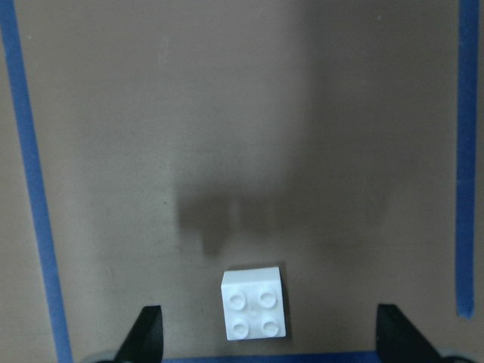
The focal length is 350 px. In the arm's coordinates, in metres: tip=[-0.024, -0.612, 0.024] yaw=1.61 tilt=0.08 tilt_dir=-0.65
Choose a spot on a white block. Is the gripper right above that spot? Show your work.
White block: pixel (251, 291)
Going straight down, the gripper lands at: (269, 287)
Gap right in the picture: about -0.010 m
Gap up in the picture: about -0.003 m
Picture right, in the arm's axes = (cos(yaw), sin(yaw)) = (cos(1.61), sin(1.61)) = (-0.039, 0.999)
Picture up, in the arm's axes = (-sin(yaw), cos(yaw)) = (-0.999, -0.039)
Move = gap right * picture right + gap up * picture up = -0.010 * (-0.039, 0.999) + (-0.003) * (-0.999, -0.039) = (0.003, -0.010) m
New position = tip + move = (-0.024, -0.612) + (0.003, -0.010) = (-0.021, -0.622) m
Distance to move = sqrt(0.003^2 + (-0.010)^2) = 0.010 m
Lined up (within 0.02 m)? 0.010 < 0.02, so yes
